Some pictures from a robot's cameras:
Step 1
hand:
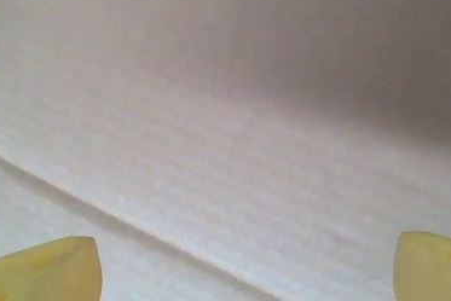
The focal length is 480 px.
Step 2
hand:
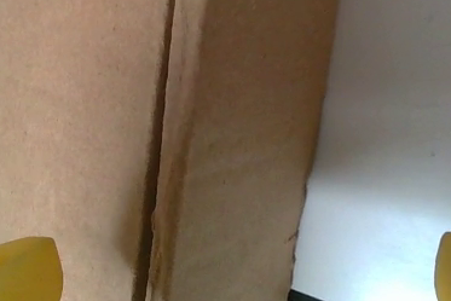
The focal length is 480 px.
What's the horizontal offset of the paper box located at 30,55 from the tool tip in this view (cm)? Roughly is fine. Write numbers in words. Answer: Six centimetres to the left.
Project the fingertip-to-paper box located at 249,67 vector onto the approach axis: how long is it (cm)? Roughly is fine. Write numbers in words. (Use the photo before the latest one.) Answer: Eleven centimetres.
